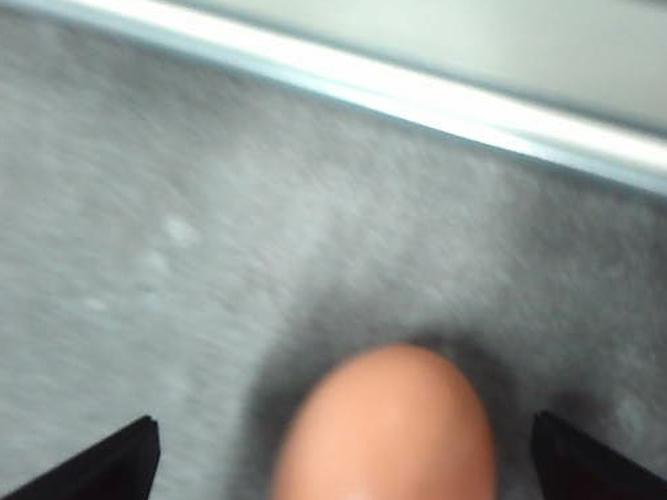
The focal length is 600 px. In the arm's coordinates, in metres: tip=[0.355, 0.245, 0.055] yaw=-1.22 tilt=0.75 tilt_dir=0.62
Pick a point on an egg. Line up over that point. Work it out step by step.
Egg: pixel (382, 478)
Spot straight below the gripper: (350, 433)
Gap right in the image ≈ 0.007 m
Gap up in the image ≈ -0.009 m
Image right, in the arm's axes = (cos(yaw), sin(yaw)) = (cos(-1.22), sin(-1.22)) = (0.344, -0.939)
Image up, in the arm's axes = (-sin(yaw), cos(yaw)) = (0.939, 0.344)
Move = gap right * image right + gap up * image up = 0.007 * (0.344, -0.939) + (-0.009) * (0.939, 0.344) = (-0.006, -0.010) m
New position = tip + move = (0.355, 0.245) + (-0.006, -0.010) = (0.349, 0.235) m
Distance to move = sqrt((-0.006)^2 + (-0.010)^2) = 0.012 m
Lined up already (within 0.02 m)? 0.012 < 0.02, so yes
